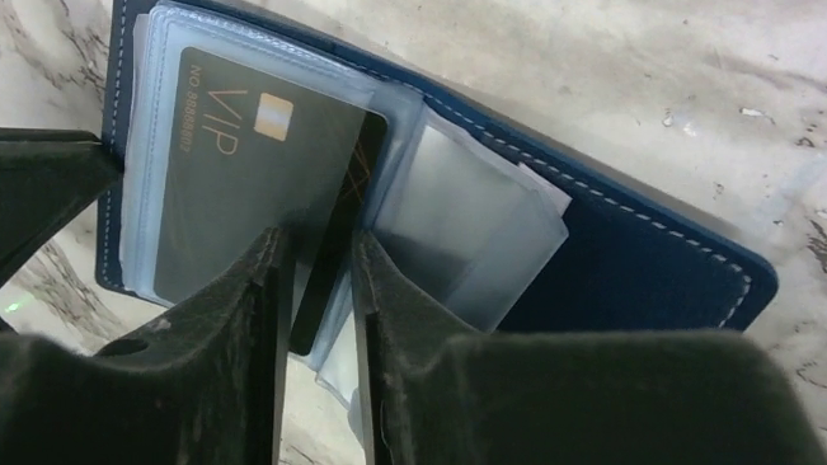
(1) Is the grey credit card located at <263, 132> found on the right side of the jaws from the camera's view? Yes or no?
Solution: No
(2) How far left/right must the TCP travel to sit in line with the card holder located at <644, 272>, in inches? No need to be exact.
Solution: Right 3 inches
